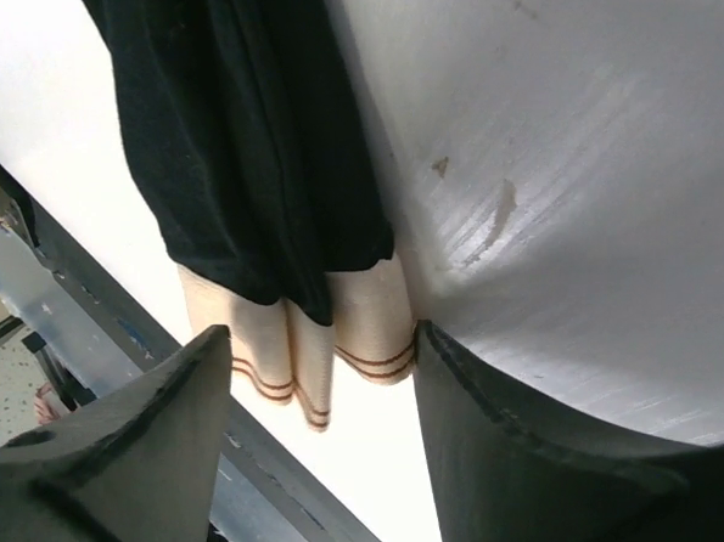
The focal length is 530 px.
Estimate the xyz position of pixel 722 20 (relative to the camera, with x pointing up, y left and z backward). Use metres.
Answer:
(0.031, -0.044, -0.066)

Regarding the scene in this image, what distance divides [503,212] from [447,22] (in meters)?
0.037

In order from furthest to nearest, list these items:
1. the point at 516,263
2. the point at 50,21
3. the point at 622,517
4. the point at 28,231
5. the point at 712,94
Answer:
1. the point at 28,231
2. the point at 50,21
3. the point at 516,263
4. the point at 712,94
5. the point at 622,517

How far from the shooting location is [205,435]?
4.40 inches

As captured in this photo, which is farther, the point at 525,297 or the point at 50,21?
the point at 50,21

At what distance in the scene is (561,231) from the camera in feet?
0.326

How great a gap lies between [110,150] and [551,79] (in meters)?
0.183

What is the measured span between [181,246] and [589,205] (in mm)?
103

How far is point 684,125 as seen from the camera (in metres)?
0.076

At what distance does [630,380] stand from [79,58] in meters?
0.192

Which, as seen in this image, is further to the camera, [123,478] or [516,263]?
[516,263]

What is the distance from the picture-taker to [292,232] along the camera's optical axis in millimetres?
122

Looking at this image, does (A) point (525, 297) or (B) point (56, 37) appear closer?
(A) point (525, 297)

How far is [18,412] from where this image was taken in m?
2.351

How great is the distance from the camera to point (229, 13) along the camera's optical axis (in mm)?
101

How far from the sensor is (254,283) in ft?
0.442

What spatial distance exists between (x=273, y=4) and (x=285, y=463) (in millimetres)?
293

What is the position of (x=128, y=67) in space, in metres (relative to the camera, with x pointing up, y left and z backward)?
(0.048, 0.056, -0.118)

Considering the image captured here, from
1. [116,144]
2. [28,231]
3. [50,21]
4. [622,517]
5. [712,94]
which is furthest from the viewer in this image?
[28,231]

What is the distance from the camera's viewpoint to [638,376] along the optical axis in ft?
0.361

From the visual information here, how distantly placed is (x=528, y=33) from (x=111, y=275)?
1.031 feet

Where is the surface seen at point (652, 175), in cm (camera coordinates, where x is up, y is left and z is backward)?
(1.5, -4.4, -8.3)

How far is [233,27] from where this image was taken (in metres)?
0.102
